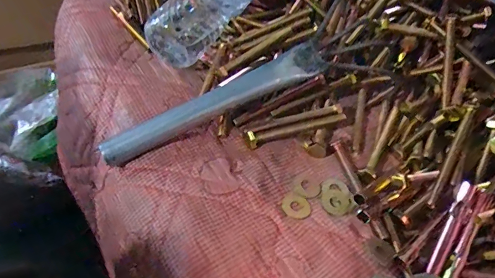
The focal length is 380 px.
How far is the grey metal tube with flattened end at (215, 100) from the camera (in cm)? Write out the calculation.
Endpoints: (104, 160), (320, 54)
Real span: about 22.1 cm
Apparent span = sqrt((320 - 104)^2 + (160 - 54)^2) = 241 px
Distance from the camera = focal length * real span / apparent span = 380 * 22.1 / 241 = 34.8 cm
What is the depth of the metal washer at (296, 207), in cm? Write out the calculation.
Endpoints: (281, 206), (310, 206)
Real span: about 2.5 cm
Apparent span = 310 - 281 = 29 px
Distance from the camera = focal length * real span / apparent span = 380 * 2.5 / 29 = 32.8 cm
